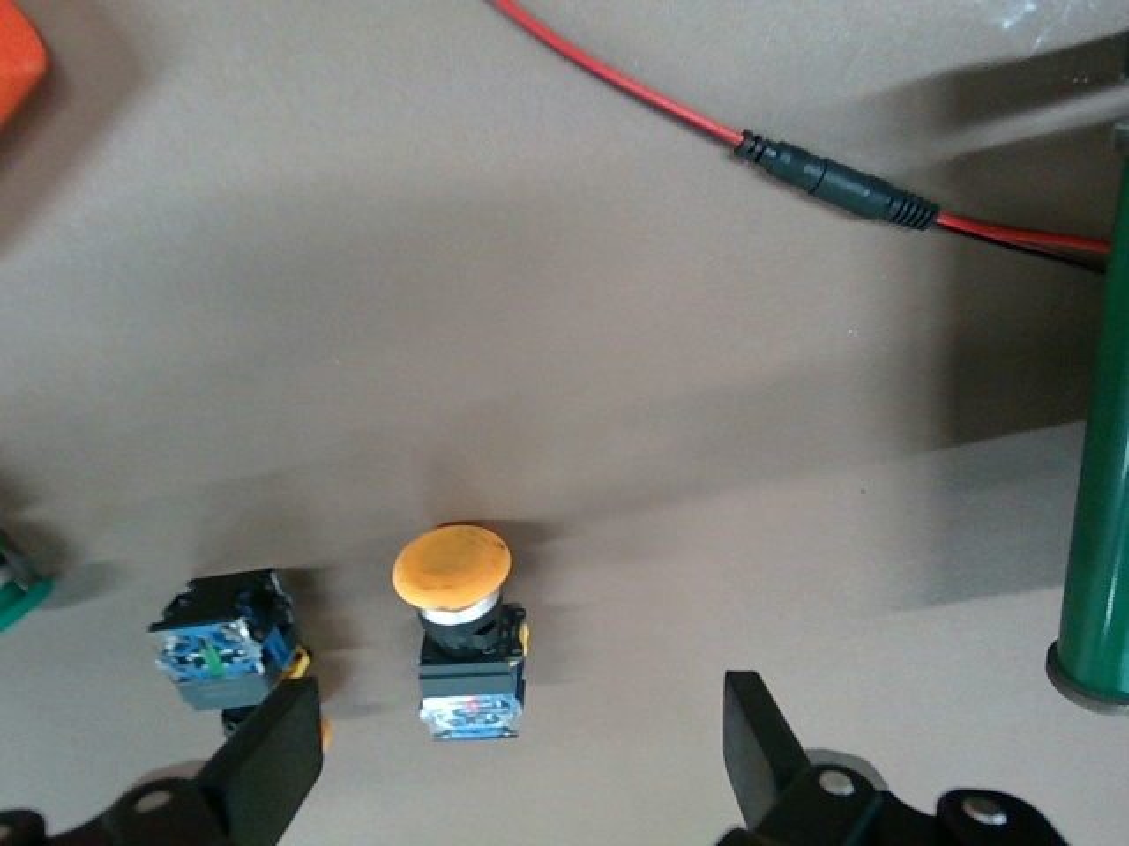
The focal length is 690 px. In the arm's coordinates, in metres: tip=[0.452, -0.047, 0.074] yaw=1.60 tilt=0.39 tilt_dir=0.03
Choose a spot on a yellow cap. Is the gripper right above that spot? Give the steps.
Yellow cap: at (452, 564)
Where the gripper would land: (539, 494)
Offset right in the picture ~ -0.028 m
Offset up in the picture ~ -0.011 m
Picture right, in the arm's axes = (cos(yaw), sin(yaw)) = (cos(1.60), sin(1.60)) = (-0.029, 1.000)
Picture up, in the arm's axes = (-sin(yaw), cos(yaw)) = (-1.000, -0.029)
Move = offset right * picture right + offset up * picture up = -0.028 * (-0.029, 1.000) + (-0.011) * (-1.000, -0.029) = (0.012, -0.028) m
Target = tip + move = (0.452, -0.047) + (0.012, -0.028) = (0.464, -0.075) m
Distance to move = sqrt(0.012**2 + (-0.028)**2) = 0.030 m
Lined up (within 0.02 m)? 0.030 >= 0.02, so no
